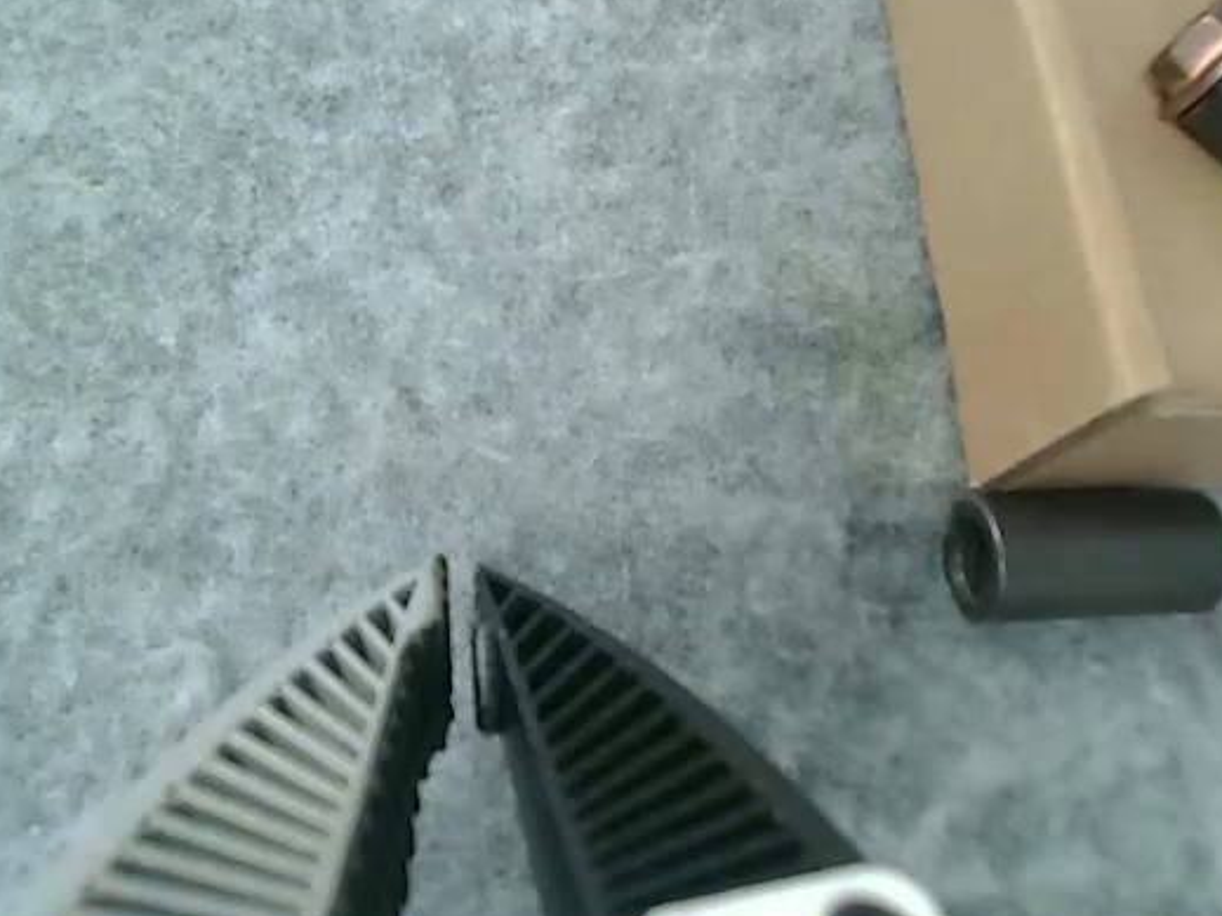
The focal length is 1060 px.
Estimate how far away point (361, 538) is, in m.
0.14
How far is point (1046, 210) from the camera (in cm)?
12.7
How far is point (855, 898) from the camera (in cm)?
7.7
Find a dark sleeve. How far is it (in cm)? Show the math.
Position in the image: (1088, 554)
Edge pixels: (1084, 489), (1090, 616)
Size in pixels = √((1090 - 1084)² + (616 - 489)²) = 127 px
Real size ≈ 1.6 cm
Distance = focal length · real size / size in pixels = 1060 · 1.6 / 127 = 13.4 cm
